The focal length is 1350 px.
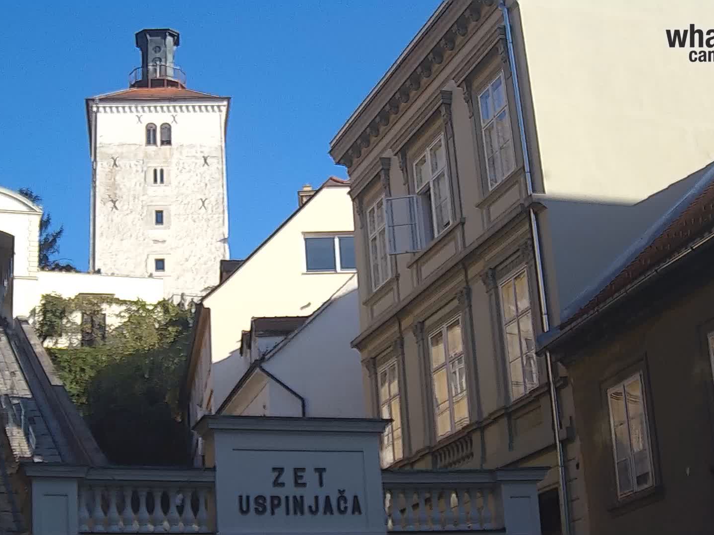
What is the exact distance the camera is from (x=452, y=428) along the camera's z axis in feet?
71.6

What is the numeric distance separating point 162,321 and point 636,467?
3601 cm

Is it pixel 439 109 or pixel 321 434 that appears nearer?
pixel 321 434

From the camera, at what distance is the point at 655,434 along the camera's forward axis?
1604cm

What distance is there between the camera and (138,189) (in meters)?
78.7

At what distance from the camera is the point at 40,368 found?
37.5 m

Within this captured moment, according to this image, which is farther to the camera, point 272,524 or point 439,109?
point 439,109

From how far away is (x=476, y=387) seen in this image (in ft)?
68.0

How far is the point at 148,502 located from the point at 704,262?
261 inches

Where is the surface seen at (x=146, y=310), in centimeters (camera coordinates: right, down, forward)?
(-800, 165, 5109)

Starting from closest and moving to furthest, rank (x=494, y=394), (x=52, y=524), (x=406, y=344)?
1. (x=52, y=524)
2. (x=494, y=394)
3. (x=406, y=344)

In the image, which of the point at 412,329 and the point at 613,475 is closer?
the point at 613,475

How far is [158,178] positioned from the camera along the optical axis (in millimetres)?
79347

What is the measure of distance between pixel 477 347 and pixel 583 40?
4897mm

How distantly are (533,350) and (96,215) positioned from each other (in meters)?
61.1

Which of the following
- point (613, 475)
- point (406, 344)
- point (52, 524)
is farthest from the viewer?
point (406, 344)

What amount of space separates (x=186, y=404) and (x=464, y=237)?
23.8 meters

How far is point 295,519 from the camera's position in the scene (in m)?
14.8

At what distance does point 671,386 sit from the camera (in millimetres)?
15765

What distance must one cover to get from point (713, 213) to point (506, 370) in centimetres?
569

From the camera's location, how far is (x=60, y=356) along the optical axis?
4538 cm

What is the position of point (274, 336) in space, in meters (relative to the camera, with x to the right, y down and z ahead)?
(-1.98, 1.67, 32.49)

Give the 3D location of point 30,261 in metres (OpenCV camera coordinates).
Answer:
(-13.26, -0.25, 54.45)
